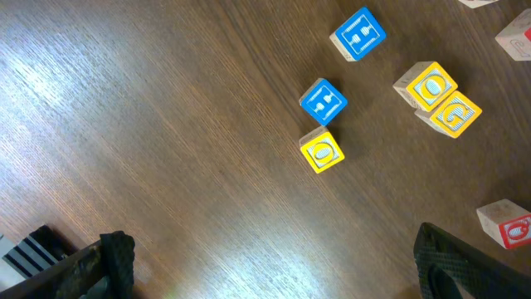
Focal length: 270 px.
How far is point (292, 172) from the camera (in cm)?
28.6
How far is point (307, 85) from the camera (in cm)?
26.1
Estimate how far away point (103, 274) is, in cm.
7.4
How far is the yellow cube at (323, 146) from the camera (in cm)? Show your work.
Actual size ~ 3.0 cm
Opposite edges: (306, 158), (334, 140)
Size in the image = sqrt((334 - 306)**2 + (158 - 140)**2) = 33 px
Distance = focal length * actual size / size in the image = 270 * 3.0 / 33 = 24.5 cm
